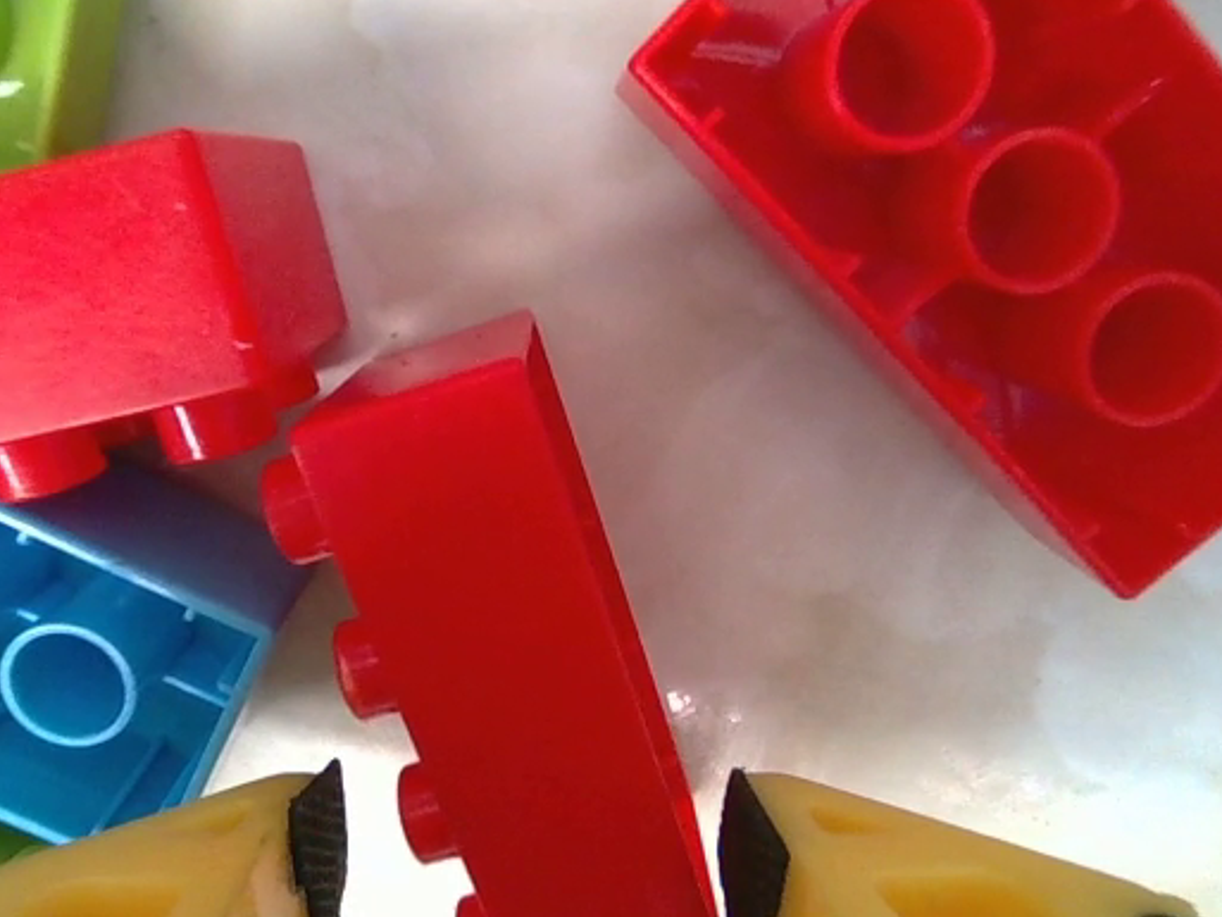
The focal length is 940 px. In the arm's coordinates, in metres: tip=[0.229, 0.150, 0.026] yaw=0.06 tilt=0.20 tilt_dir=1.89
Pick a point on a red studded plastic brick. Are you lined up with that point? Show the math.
Red studded plastic brick: at (525, 694)
Going straight down, the gripper lands at: (530, 819)
Gap right in the image ≈ 0.000 m
Gap up in the image ≈ 0.021 m
Image right, in the arm's axes = (cos(yaw), sin(yaw)) = (cos(0.06), sin(0.06)) = (0.998, 0.060)
Image up, in the arm's axes = (-sin(yaw), cos(yaw)) = (-0.060, 0.998)
Move = gap right × image right + gap up × image up = 0.000 × (0.998, 0.060) + 0.021 × (-0.060, 0.998) = (-0.001, 0.021) m
Goal = tip + move = (0.229, 0.150) + (-0.001, 0.021) = (0.228, 0.171) m
Distance to move = √((-0.001)² + 0.021²) = 0.021 m
Lined up (within 0.02 m)? 0.021 ≥ 0.02, so no
